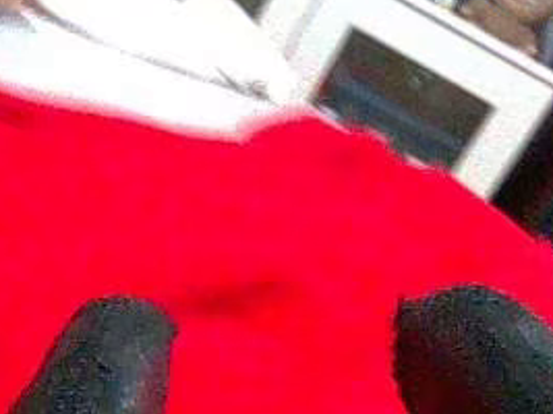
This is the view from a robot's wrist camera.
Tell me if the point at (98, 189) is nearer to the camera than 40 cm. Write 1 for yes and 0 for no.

1

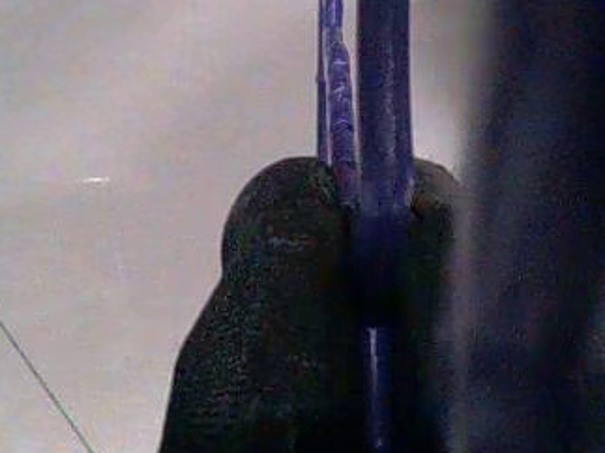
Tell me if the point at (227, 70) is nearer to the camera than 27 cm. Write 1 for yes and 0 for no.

0

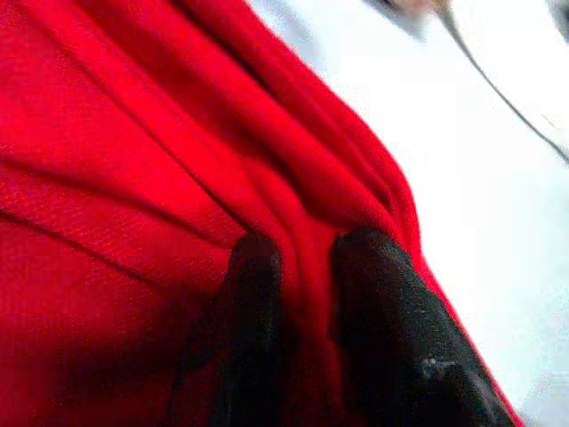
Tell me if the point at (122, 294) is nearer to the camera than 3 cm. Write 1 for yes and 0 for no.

0

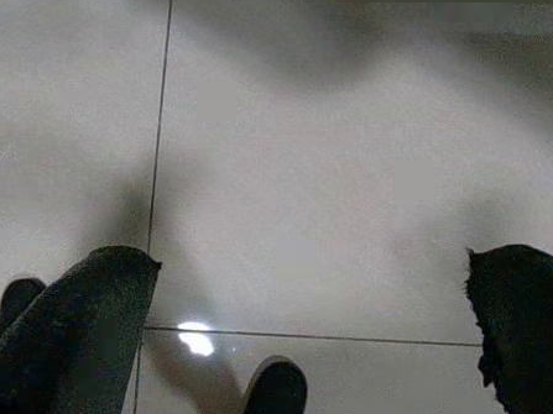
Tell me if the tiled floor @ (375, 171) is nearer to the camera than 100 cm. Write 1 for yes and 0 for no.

1

